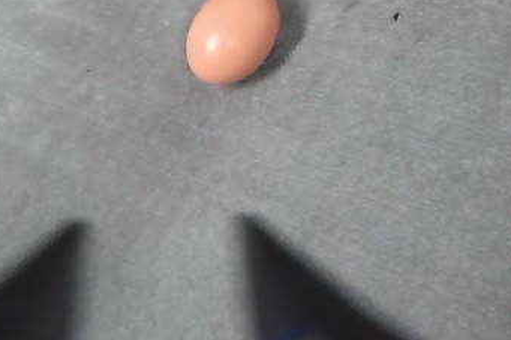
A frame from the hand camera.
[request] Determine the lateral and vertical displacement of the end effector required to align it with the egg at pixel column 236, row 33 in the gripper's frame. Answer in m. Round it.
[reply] Right by 0.04 m and down by 0.03 m
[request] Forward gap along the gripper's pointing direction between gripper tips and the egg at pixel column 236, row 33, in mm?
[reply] 219 mm
